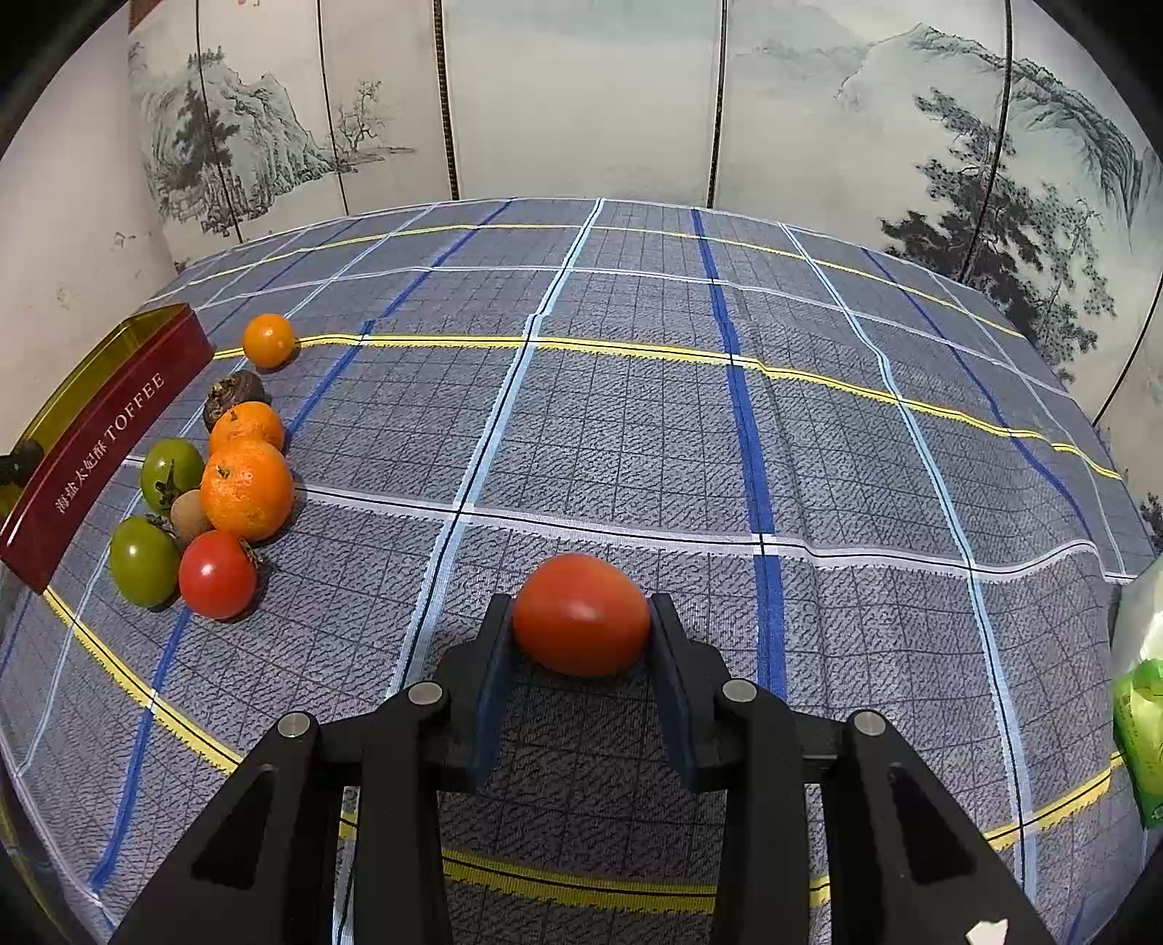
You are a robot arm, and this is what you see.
Input: Is the red tomato seen at [580, 615] the wrong answer to 'which is more to the left in this image, the red tomato seen at [580, 615] or the fruit seen at [219, 495]?'
Output: Yes
Input: If the fruit seen at [219, 495] must end up exactly halfway across the photo, which way does it travel, right or left?
Output: Right
